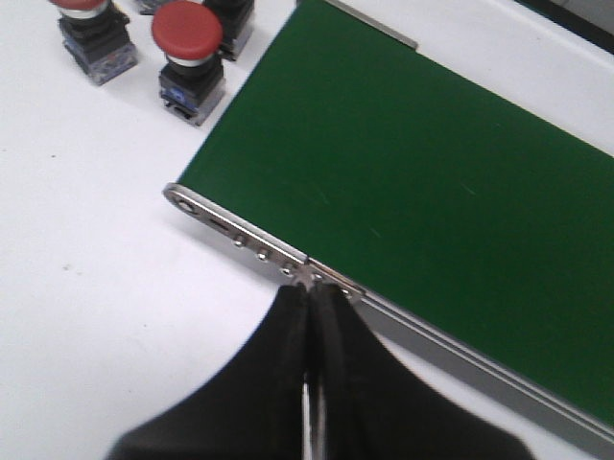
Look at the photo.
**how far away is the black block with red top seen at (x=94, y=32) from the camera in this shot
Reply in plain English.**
The distance from the camera to the black block with red top seen at (x=94, y=32) is 0.284 meters.

